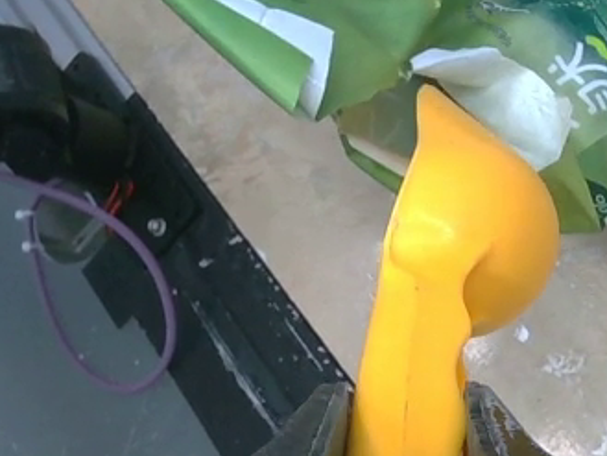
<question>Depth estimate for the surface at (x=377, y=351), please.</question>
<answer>0.135 metres</answer>
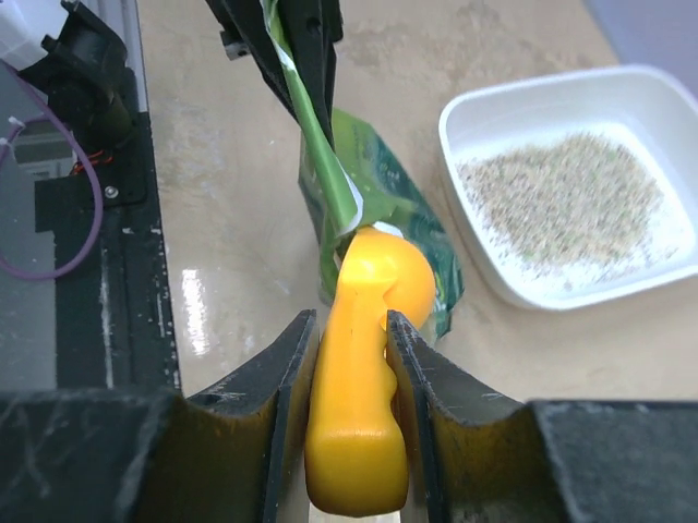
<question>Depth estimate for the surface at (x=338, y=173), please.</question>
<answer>0.214 metres</answer>
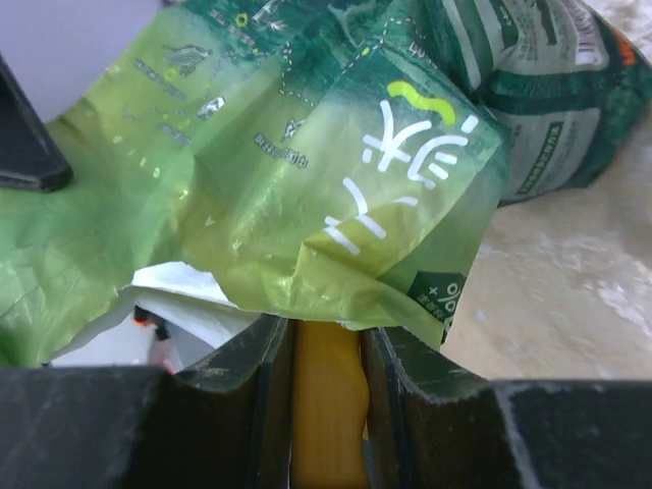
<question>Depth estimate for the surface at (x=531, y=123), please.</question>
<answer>0.152 metres</answer>
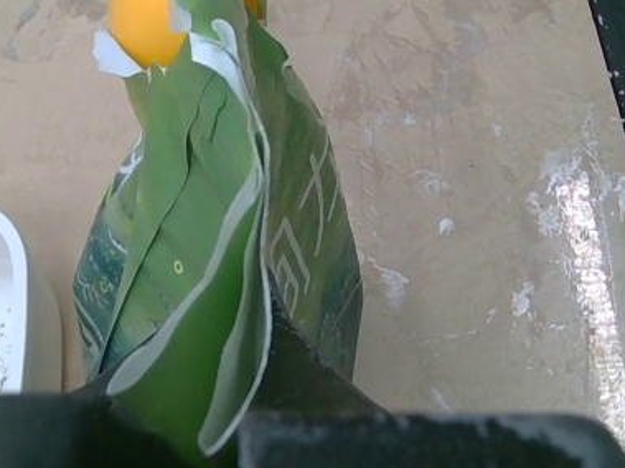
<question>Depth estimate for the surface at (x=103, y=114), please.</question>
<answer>0.471 metres</answer>
